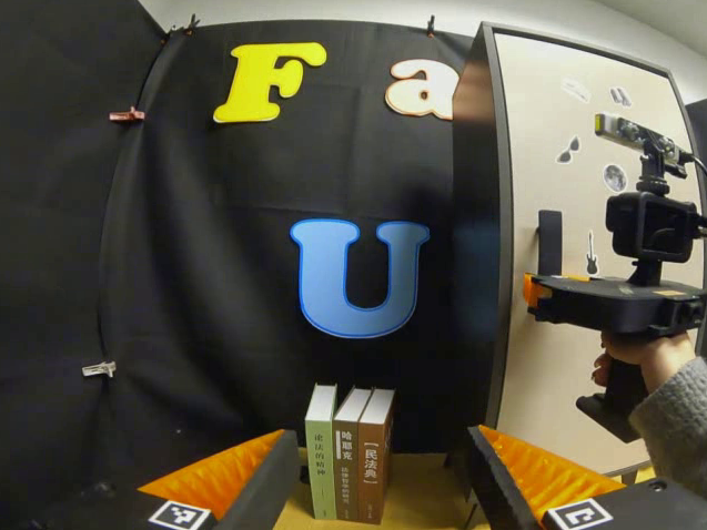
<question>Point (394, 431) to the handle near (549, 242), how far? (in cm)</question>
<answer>70.7 cm.</answer>
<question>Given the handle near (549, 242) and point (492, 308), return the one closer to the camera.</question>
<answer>The handle near (549, 242).</answer>
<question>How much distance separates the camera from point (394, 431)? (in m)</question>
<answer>0.827 m.</answer>
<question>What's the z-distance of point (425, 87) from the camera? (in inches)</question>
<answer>33.9 in.</answer>
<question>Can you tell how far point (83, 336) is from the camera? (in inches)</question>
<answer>26.3 in.</answer>
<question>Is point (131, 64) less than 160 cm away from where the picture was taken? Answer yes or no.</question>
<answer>Yes.</answer>
